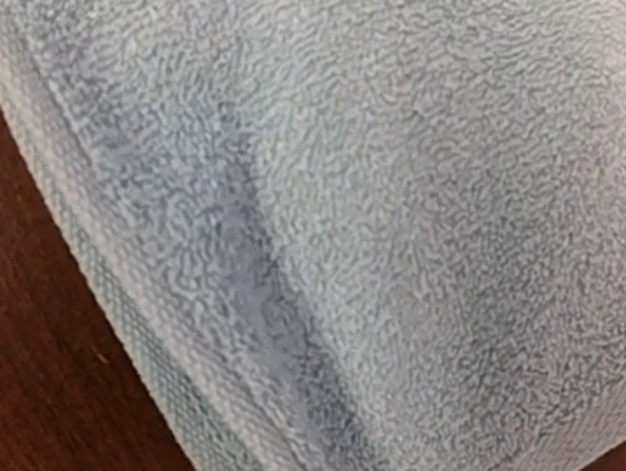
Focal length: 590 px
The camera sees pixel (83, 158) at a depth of 90 mm.
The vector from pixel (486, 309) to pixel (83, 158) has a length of 83 mm.
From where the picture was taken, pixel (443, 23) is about 106 mm away.
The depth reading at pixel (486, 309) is 119 mm.
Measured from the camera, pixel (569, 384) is 131 mm away.
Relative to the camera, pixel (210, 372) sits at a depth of 101 mm.
